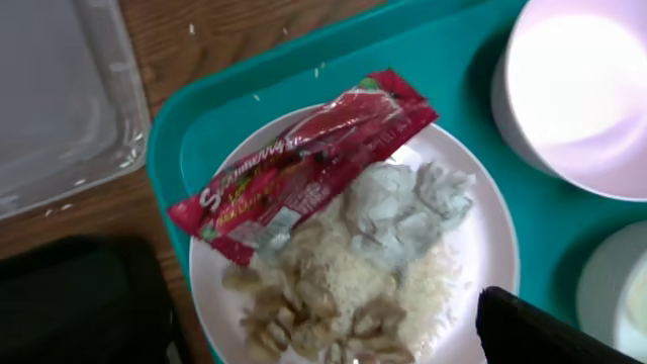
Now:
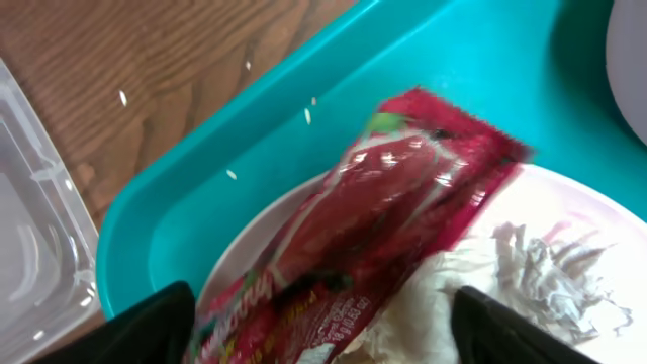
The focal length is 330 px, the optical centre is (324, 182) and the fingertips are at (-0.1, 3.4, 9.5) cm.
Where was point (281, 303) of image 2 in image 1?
[283, 164]
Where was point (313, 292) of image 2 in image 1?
[305, 159]
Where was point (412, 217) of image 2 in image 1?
[370, 130]
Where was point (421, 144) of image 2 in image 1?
[383, 98]
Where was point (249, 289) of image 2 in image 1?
[269, 146]
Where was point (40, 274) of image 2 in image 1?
[99, 135]
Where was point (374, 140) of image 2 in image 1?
[358, 90]
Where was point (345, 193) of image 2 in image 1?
[336, 112]
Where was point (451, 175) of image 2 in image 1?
[395, 115]
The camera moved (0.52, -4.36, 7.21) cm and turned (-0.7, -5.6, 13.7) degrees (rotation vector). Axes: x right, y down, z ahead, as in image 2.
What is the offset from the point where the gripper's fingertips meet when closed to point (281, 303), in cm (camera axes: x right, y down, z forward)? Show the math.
Match in image 1: (283, 164)
Lens distortion: small
With the camera's turn undone = (283, 164) rotated by (0.7, 5.6, -13.7) degrees = (312, 166)
Disparity in y = 166 - 303 = -137 px
Pixels from centre = 166 - 182 = -16 px
Depth = (focal length · move down - pixels from centre · move ahead) / disparity = (330 · (-4.36) - (-16) · 7.21) / (-137) = (-1438.8 - (-115.36)) / (-137) = -1323.44 / (-137) = 9.7 cm
Right of the camera = (x - centre x) · depth / focal length = (281 - 324) · 9.7 / 330 = -1.3 cm
Down from the camera = (y - centre y) · depth / focal length = (303 - 182) · 9.7 / 330 = 3.6 cm
From the fingertips = (right, down, depth) - fingertips = (-1.3, 3.6, 9.7) - (-0.1, 3.4, 9.5) = (-1.2, 0.2, 0.2) cm
Is that point where the fingertips would close? yes
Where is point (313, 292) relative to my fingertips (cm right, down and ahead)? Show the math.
Match in image 1: (305, 159)
Lens distortion: small
With the camera's turn undone = (305, 159) rotated by (0.7, 5.6, -13.7) degrees = (332, 156)
Disparity in y = 156 - 292 = -136 px
Pixels from centre = 156 - 182 = -26 px
Depth = (focal length · move down - pixels from centre · move ahead) / disparity = (330 · (-4.36) - (-26) · 7.21) / (-136) = (-1438.8 - (-187.46)) / (-136) = -1251.34 / (-136) = 9.2 cm
Right of the camera = (x - centre x) · depth / focal length = (313 - 324) · 9.2 / 330 = -0.3 cm
Down from the camera = (y - centre y) · depth / focal length = (292 - 182) · 9.2 / 330 = 3.1 cm
From the fingertips = (right, down, depth) - fingertips = (-0.3, 3.1, 9.2) - (-0.1, 3.4, 9.5) = (-0.2, -0.3, -0.3) cm
Is that point where the fingertips would close? yes
